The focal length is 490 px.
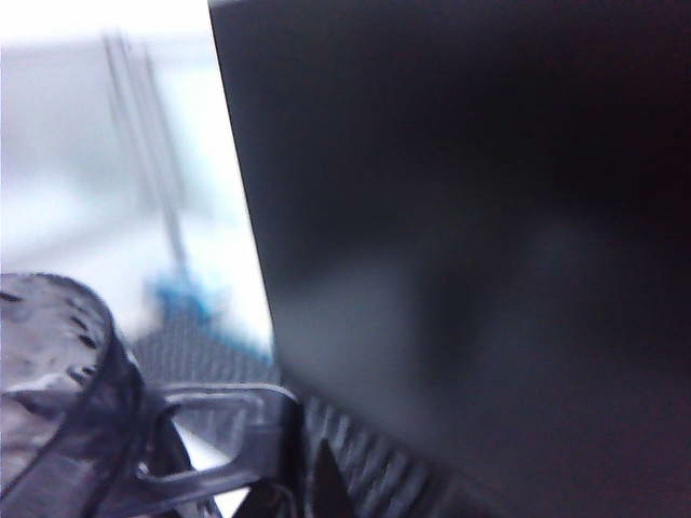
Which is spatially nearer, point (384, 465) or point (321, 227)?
point (321, 227)

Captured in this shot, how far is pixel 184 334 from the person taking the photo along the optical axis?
60.6cm

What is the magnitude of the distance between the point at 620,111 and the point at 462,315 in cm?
12.0

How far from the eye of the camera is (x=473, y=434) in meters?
0.28

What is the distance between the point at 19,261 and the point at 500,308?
731mm

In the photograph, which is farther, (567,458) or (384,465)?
(384,465)

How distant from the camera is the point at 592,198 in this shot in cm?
18.6

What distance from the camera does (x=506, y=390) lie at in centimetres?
25.1

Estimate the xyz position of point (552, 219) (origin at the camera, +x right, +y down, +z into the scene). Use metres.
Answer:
(0.081, -0.015, 0.200)

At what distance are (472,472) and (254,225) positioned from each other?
0.708ft

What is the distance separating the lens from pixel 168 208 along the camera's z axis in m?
0.82

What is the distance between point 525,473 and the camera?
0.27 m

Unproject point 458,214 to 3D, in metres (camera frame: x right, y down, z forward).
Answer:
(0.050, -0.020, 0.229)

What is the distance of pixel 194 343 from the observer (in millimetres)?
587

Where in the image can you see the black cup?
(54, 399)

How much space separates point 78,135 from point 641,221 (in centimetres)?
75.9

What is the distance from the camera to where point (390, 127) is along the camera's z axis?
0.24m

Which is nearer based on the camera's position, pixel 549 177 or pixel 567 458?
pixel 549 177
